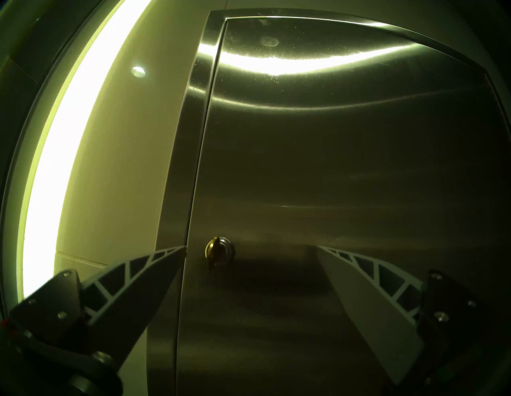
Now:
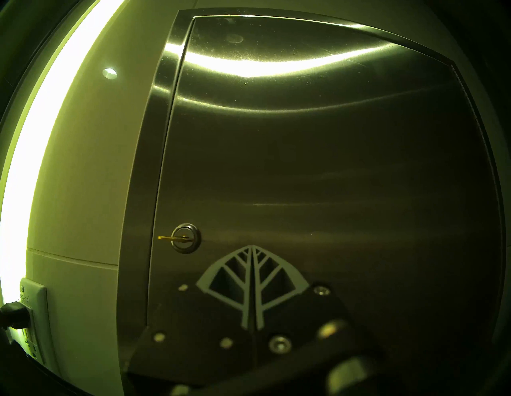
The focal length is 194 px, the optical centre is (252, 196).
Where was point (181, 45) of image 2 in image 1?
[215, 46]
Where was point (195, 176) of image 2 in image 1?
[230, 176]
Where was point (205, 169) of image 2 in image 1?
[241, 169]
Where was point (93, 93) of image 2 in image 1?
[127, 93]
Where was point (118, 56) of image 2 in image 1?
[150, 58]
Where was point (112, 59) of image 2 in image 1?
[143, 60]
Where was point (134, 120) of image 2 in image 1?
[169, 120]
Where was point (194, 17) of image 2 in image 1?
[226, 18]
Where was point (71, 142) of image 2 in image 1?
[105, 140]
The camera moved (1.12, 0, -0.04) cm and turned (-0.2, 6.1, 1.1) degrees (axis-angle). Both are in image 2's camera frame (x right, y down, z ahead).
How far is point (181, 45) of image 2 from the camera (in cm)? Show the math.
Same point in image 1: (215, 46)
Lens distortion: too large to triangulate
Depth by eye ≈ 18.8 cm
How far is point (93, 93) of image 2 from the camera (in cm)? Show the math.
Same point in image 1: (127, 93)
Lens distortion: too large to triangulate
Depth by eye ≈ 17.6 cm
